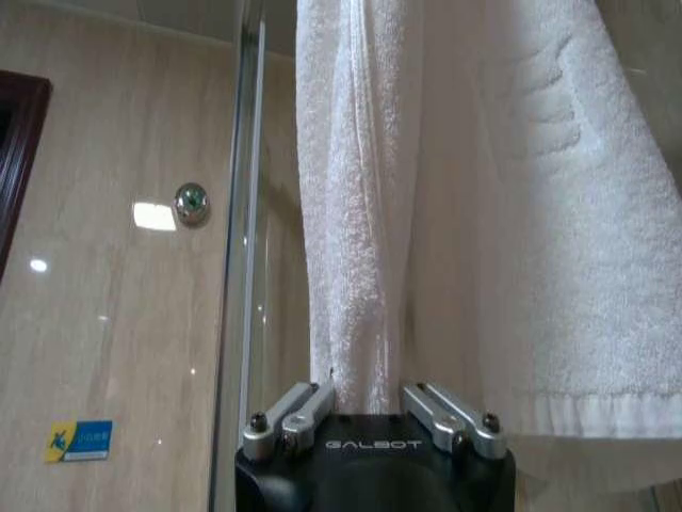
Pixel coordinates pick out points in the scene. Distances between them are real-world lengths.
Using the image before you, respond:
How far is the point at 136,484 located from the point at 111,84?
83.0 centimetres

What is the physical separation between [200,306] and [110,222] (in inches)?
11.62

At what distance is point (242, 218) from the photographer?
1.885 ft

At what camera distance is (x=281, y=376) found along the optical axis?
90.5 centimetres

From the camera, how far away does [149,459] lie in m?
0.789

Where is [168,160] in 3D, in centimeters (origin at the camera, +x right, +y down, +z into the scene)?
(-50.9, -21.8, 100.4)

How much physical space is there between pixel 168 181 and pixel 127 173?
10.8 cm

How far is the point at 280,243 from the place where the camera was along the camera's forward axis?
102.5cm

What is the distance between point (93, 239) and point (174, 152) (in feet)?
0.907

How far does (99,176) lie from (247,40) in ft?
1.882

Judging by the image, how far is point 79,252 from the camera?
880 millimetres

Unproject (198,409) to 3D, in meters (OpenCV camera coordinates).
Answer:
(-0.355, 0.270, 0.843)

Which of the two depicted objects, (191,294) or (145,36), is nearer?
(191,294)

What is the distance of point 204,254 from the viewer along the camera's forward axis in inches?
37.67

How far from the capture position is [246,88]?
0.643 m

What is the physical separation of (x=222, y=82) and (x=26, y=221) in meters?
0.590

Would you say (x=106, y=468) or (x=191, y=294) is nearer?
(x=106, y=468)

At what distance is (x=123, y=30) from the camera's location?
106.4cm

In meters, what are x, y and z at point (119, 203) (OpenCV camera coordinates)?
(-0.610, -0.118, 0.938)

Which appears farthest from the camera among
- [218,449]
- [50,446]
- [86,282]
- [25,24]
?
[25,24]

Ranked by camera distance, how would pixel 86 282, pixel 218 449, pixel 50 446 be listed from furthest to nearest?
pixel 86 282 → pixel 50 446 → pixel 218 449

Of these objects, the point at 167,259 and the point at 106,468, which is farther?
the point at 167,259

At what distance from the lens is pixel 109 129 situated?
98.0cm
